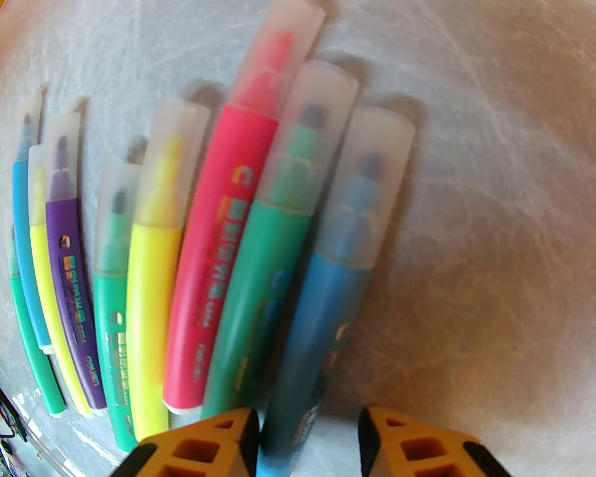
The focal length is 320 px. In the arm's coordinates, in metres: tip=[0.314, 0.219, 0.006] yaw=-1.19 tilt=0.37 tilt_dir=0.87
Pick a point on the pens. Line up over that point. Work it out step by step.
Pens: at (219, 242)
Where the gripper would land: (307, 411)
Gap right in the picture ≈ -0.022 m
Gap up in the picture ≈ 0.054 m
Picture right, in the arm's axes = (cos(yaw), sin(yaw)) = (cos(-1.19), sin(-1.19)) = (0.372, -0.928)
Picture up, in the arm's axes = (-sin(yaw), cos(yaw)) = (0.928, 0.372)
Move = gap right × picture right + gap up × picture up = -0.022 × (0.372, -0.928) + 0.054 × (0.928, 0.372) = (0.042, 0.041) m
Target = tip + move = (0.314, 0.219) + (0.042, 0.041) = (0.356, 0.260) m
Distance to move = √(0.042² + 0.041²) = 0.059 m
Already lined up (within 0.02 m)? 0.059 ≥ 0.02, so no
